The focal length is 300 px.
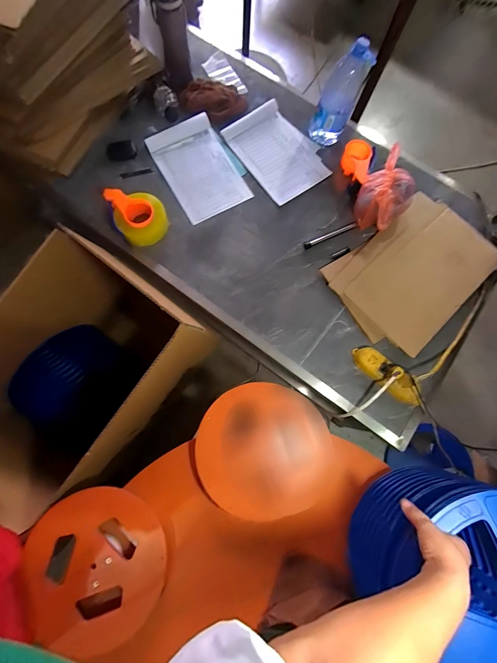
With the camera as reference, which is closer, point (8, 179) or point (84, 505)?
point (84, 505)

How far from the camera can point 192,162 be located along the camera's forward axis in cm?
91.3

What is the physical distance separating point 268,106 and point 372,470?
3.514ft

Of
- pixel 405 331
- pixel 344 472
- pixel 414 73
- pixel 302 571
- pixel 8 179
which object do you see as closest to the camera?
pixel 302 571

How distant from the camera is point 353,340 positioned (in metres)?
0.803

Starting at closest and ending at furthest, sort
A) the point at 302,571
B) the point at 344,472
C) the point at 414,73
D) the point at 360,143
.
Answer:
the point at 302,571
the point at 344,472
the point at 360,143
the point at 414,73

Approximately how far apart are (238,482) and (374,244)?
0.710 metres

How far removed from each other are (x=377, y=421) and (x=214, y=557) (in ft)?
1.590

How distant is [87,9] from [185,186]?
0.431 metres

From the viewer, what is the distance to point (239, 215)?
878mm

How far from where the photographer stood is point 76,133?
846 mm

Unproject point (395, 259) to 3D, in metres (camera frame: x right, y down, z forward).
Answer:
(0.410, -0.202, 0.845)

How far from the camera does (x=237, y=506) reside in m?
0.616

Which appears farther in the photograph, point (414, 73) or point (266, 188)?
point (414, 73)

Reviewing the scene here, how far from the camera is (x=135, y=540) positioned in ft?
2.015

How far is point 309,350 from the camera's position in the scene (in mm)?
804

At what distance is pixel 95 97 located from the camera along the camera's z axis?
83.7 centimetres

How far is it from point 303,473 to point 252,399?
0.605ft

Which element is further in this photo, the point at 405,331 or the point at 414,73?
the point at 414,73

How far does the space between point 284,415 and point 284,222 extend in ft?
1.780

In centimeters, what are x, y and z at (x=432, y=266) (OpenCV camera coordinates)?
(51.2, -18.0, 84.1)

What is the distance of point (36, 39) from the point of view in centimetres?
66.4

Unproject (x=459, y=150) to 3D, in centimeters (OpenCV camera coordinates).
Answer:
(118.1, -101.6, 169.4)
